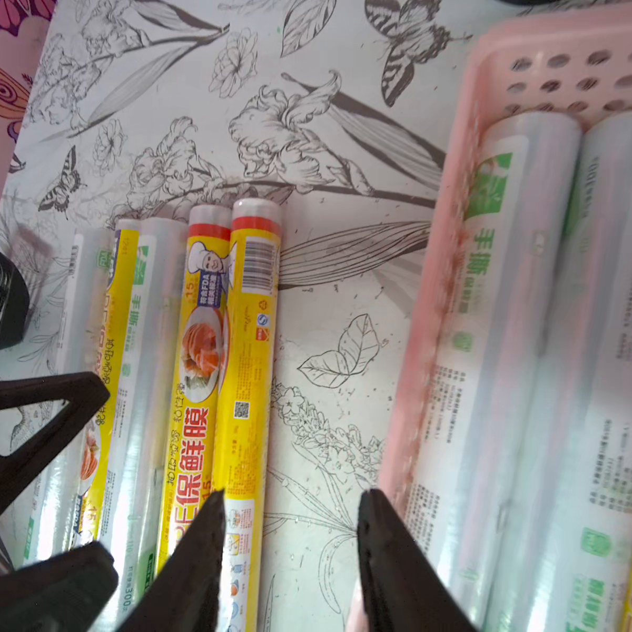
**By how much, and which way, is the yellow roll at pixel [251, 356] off to the side of the gripper?**
0.032 m to the left

